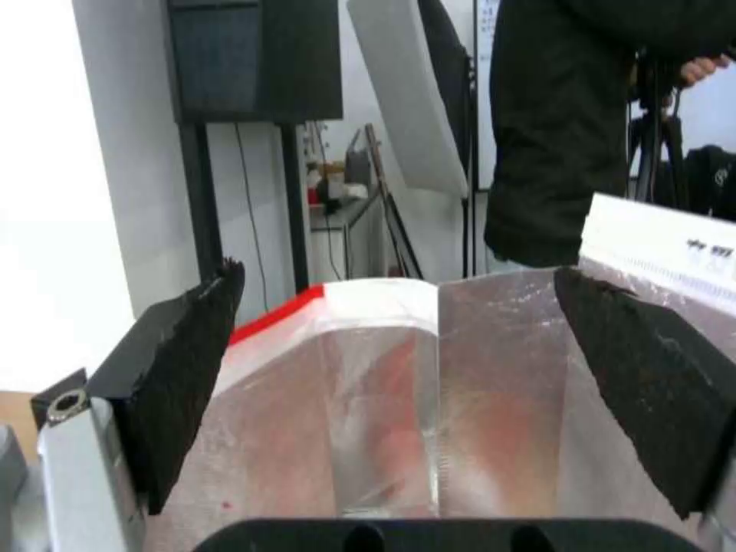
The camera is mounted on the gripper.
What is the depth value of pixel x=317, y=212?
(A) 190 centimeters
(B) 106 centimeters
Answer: A
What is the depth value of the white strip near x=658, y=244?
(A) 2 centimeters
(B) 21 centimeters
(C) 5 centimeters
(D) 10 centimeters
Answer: B
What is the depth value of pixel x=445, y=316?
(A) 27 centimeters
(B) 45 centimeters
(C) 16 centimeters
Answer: A
